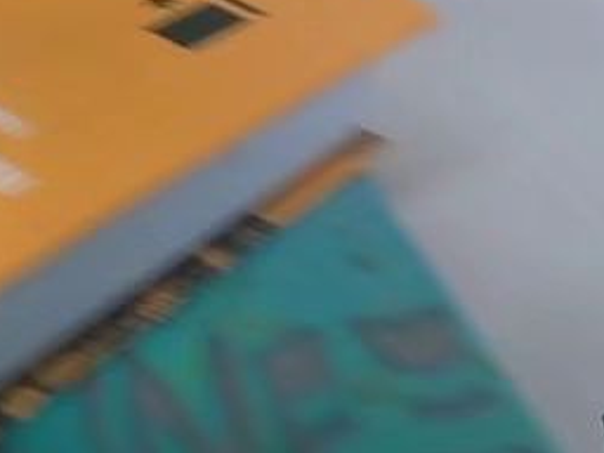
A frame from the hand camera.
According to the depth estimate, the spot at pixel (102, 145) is 0.13 m from the camera.
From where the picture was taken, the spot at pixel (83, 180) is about 0.13 m away.
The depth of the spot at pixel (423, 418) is 0.14 m.
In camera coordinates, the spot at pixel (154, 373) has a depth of 0.13 m.
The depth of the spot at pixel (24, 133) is 0.13 m.
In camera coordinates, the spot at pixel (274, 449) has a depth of 0.13 m.
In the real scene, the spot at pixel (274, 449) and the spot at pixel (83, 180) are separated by 0.05 m, point to point.
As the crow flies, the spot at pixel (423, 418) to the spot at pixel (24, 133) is 0.07 m.
